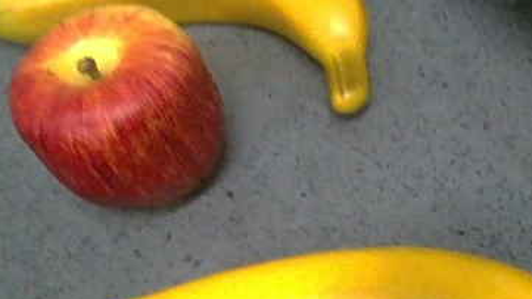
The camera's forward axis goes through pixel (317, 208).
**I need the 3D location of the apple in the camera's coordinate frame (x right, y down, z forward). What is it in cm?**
[-6.3, -3.3, 18.4]

